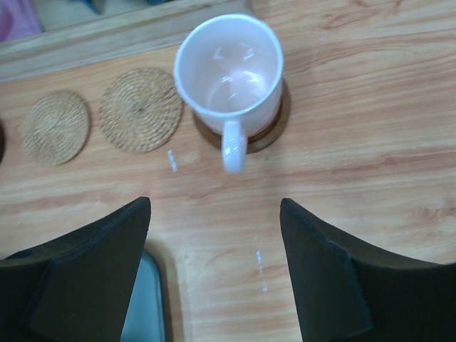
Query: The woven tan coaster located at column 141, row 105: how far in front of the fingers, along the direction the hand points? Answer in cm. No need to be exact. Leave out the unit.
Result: 19
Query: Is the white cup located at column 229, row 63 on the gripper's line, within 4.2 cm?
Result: Yes
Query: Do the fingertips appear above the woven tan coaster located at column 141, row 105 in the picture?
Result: No
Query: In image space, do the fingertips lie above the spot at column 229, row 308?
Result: Yes
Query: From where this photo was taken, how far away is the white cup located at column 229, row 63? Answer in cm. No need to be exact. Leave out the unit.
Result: 28
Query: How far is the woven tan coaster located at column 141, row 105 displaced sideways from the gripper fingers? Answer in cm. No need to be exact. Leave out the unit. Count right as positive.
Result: -10
